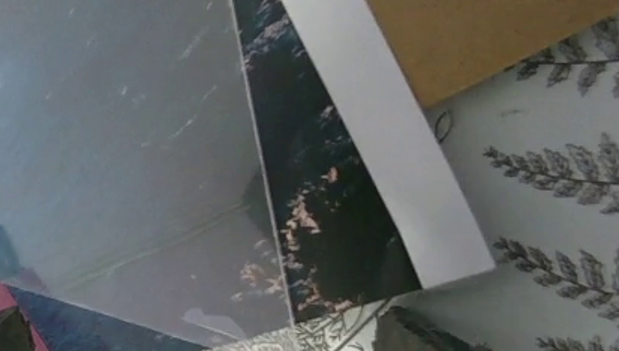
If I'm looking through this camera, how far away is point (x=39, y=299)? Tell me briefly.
It's roughly 10.7 inches from the lens.
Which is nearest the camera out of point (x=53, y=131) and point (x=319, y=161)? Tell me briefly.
Point (x=319, y=161) is closest.
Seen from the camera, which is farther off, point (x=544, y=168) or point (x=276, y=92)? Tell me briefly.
The farther one is point (x=276, y=92).
